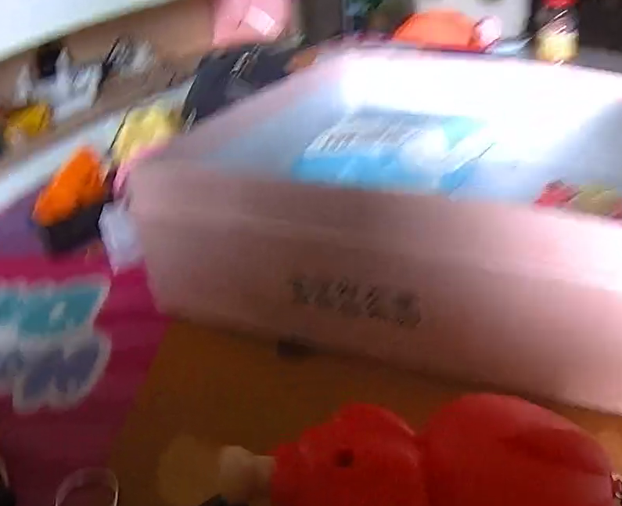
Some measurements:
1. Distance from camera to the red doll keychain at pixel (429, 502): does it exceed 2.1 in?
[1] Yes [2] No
[1] Yes
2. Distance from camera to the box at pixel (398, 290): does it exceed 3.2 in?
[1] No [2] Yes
[2] Yes
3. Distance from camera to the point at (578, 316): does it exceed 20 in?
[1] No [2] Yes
[1] No
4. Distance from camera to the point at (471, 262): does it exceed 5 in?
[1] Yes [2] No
[1] Yes
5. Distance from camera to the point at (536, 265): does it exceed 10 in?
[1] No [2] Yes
[1] No
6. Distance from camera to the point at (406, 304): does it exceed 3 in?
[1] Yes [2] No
[1] Yes
